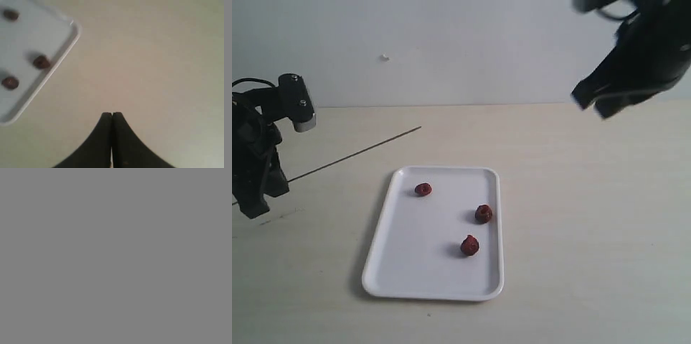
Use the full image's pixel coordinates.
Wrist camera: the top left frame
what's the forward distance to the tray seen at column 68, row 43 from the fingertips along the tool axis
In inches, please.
Close to 10.0 in.
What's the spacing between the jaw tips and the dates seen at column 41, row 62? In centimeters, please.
Something like 24.9 cm.
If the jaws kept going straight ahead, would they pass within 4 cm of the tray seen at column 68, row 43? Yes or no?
no
